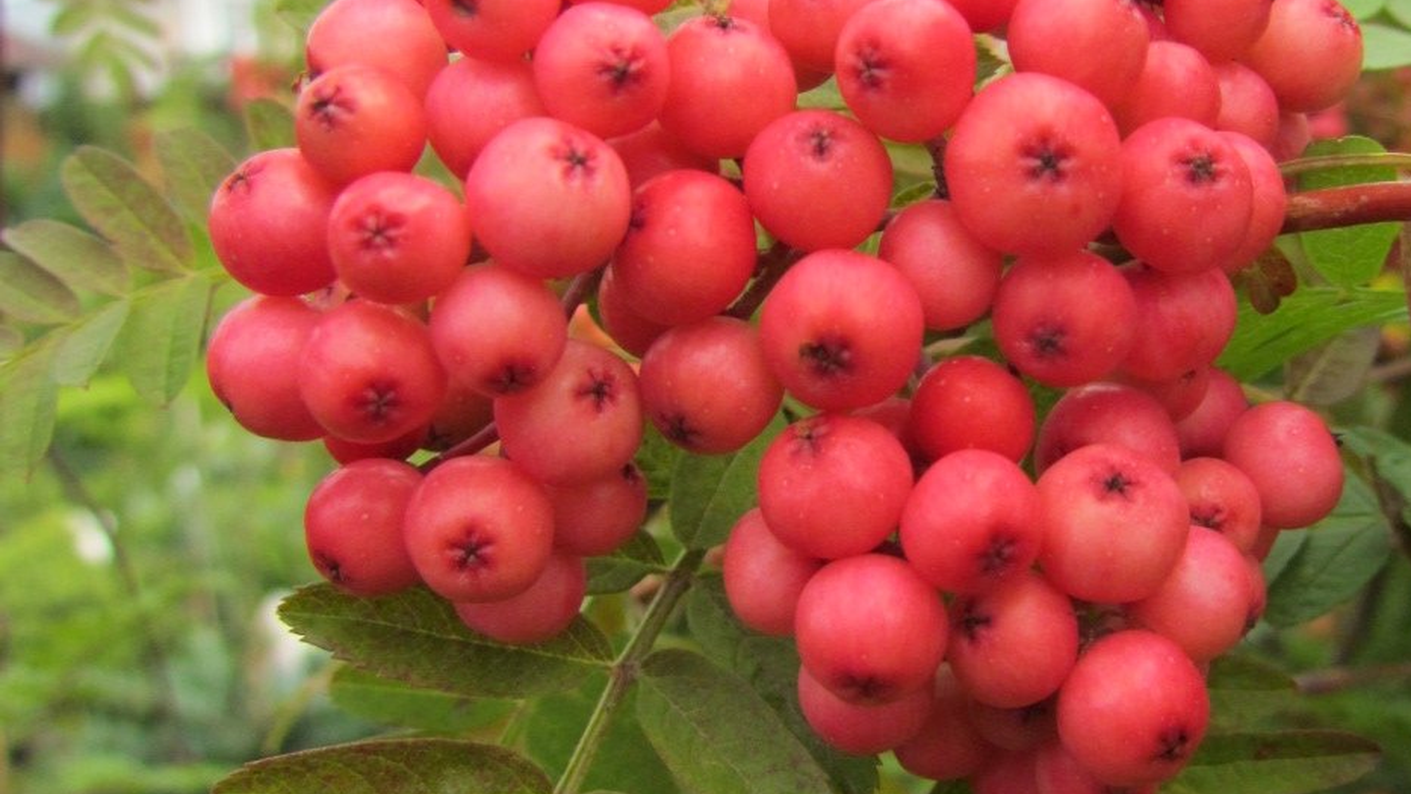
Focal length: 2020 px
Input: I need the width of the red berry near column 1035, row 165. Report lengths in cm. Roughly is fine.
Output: 1cm
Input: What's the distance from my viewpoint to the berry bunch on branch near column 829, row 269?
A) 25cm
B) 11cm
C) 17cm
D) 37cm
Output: B)
